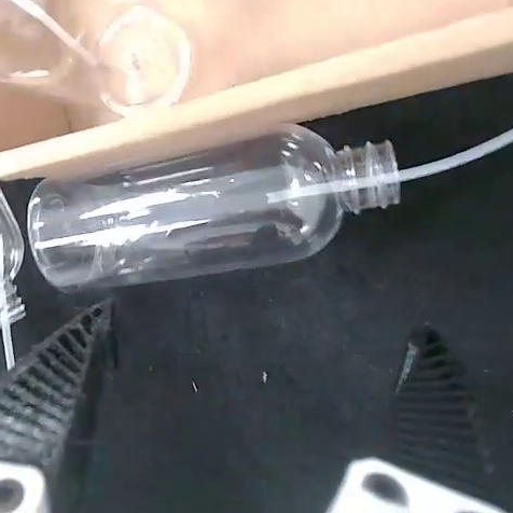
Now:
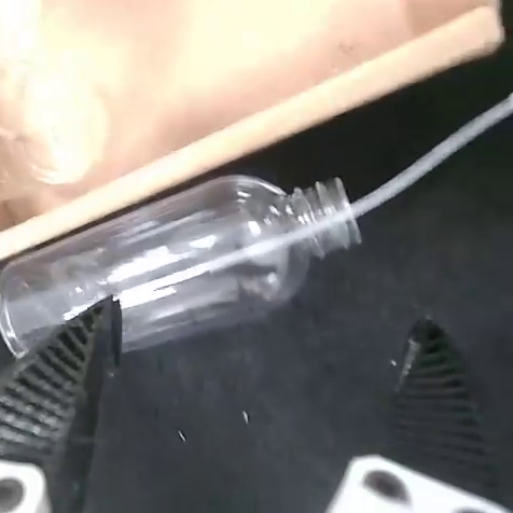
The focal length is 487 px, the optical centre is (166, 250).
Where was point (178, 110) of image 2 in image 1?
[261, 57]
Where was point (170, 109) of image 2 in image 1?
[254, 55]
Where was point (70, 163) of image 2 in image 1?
[141, 95]
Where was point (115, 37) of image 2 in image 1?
out of view
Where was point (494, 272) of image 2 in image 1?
out of view
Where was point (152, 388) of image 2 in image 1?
[175, 332]
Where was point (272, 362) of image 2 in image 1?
[302, 323]
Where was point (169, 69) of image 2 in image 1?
[261, 16]
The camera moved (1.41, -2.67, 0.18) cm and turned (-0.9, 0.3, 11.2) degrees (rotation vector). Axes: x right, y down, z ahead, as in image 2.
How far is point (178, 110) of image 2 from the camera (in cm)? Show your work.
In image 1: (261, 57)
Lens distortion: small
Without the rotation = (261, 57) rotated by (0.9, -0.3, -11.2) degrees = (219, 34)
Shift in y = 34 - 110 = -76 px
Pixels from centre = 34 - 250 = -216 px
Depth = (focal length * move down - pixels from centre * move ahead) / shift = (487 * (-2.67) - (-216) * 0.18) / (-76) = (-1300.29 - (-38.88)) / (-76) = -1261.41 / (-76) = 16.6 cm
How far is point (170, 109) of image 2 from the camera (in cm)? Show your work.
In image 1: (254, 55)
Lens distortion: small
Without the rotation = (254, 55) rotated by (0.9, -0.3, -11.2) degrees = (211, 33)
Shift in y = 33 - 109 = -76 px
Pixels from centre = 33 - 250 = -217 px
Depth = (focal length * move down - pixels from centre * move ahead) / shift = (487 * (-2.67) - (-217) * 0.18) / (-76) = (-1300.29 - (-39.06)) / (-76) = -1261.23 / (-76) = 16.6 cm
